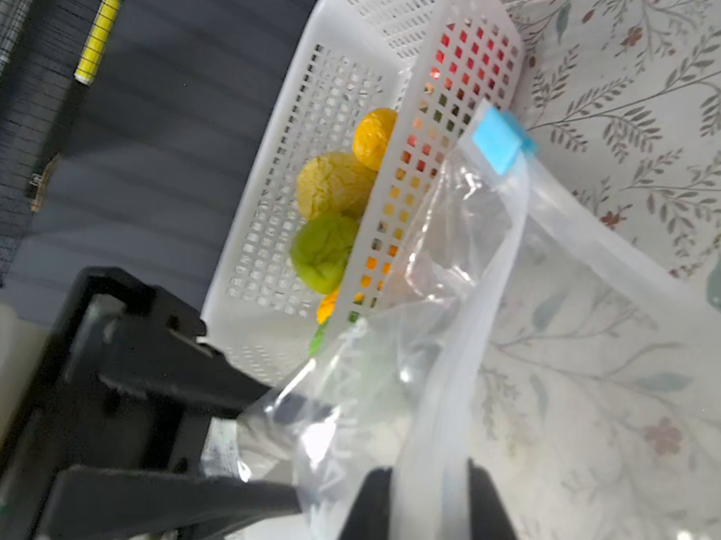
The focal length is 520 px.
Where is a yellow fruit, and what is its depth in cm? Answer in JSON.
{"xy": [376, 128], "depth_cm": 43.6}
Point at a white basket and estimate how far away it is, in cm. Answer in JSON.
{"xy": [407, 23], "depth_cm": 47.0}
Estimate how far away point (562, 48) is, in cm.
37.0
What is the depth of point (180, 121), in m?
0.783
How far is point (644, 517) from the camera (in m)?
0.228
